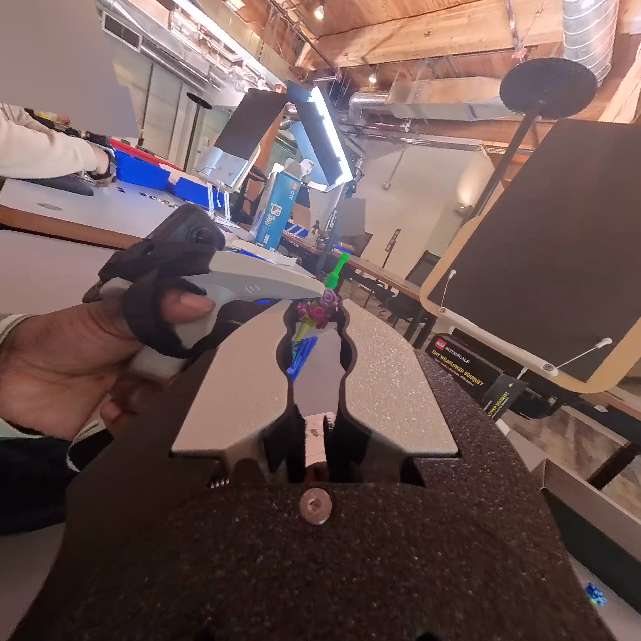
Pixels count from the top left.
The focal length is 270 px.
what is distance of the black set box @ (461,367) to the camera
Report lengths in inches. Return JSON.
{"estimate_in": 17.1}

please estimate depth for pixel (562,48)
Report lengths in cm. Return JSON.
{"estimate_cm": 233.5}

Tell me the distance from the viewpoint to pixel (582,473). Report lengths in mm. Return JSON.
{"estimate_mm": 2108}

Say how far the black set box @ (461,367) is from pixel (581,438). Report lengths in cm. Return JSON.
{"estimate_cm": 371.3}

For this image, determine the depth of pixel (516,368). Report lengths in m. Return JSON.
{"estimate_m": 1.639}

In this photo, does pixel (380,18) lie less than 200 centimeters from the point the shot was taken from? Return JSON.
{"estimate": false}

